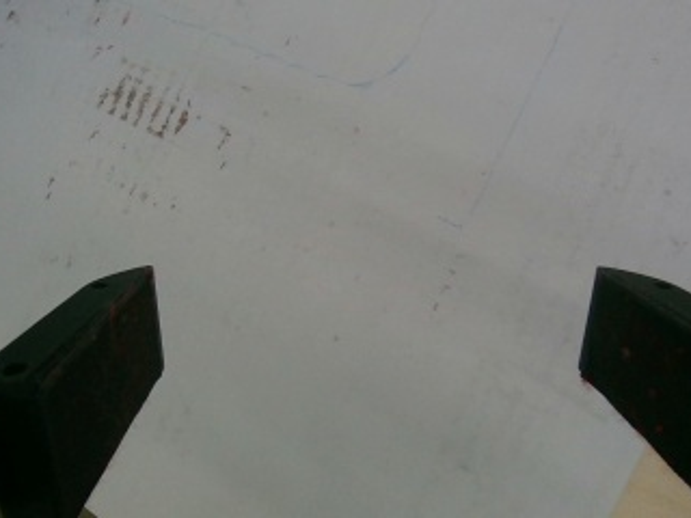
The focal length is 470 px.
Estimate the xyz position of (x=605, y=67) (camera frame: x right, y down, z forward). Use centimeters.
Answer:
(17.0, -12.5, 31.2)

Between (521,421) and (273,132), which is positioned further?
(273,132)

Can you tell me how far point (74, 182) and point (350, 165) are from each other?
227mm

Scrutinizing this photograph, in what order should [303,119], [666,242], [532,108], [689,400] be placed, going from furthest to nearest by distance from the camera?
[303,119]
[532,108]
[666,242]
[689,400]

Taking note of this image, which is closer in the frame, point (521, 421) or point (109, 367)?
point (109, 367)

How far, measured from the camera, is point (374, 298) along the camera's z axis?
31.8cm

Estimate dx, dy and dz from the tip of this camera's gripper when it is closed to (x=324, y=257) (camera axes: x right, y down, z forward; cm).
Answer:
(-1.9, -0.7, 21.5)

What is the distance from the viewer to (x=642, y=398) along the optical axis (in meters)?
0.082

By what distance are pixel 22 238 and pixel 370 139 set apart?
29.3 cm

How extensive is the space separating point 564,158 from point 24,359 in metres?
0.319

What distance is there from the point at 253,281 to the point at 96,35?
0.258 metres

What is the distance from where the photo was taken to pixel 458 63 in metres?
0.330

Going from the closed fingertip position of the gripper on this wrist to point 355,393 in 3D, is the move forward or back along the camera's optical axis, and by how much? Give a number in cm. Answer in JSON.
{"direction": "forward", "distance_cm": 19.9}

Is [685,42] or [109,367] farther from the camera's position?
[685,42]

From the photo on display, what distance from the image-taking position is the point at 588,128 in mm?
309

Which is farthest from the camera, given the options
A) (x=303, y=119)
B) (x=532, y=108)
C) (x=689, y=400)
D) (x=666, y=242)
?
(x=303, y=119)

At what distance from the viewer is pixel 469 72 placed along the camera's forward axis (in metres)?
0.328

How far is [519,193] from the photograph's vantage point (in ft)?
1.021

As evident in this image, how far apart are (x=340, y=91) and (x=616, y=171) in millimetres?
191

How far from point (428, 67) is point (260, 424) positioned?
0.275 m

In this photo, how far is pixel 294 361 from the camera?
0.322 metres

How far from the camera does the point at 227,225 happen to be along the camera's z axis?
1.127 ft

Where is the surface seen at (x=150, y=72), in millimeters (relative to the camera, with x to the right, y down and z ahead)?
(-159, -152, 372)

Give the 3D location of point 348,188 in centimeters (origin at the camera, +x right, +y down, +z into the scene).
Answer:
(0.2, -4.9, 33.1)

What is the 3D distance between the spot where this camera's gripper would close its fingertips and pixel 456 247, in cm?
21.3

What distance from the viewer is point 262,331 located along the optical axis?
0.329 metres

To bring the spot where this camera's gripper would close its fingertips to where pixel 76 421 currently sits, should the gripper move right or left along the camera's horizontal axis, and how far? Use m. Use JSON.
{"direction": "left", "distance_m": 0.042}
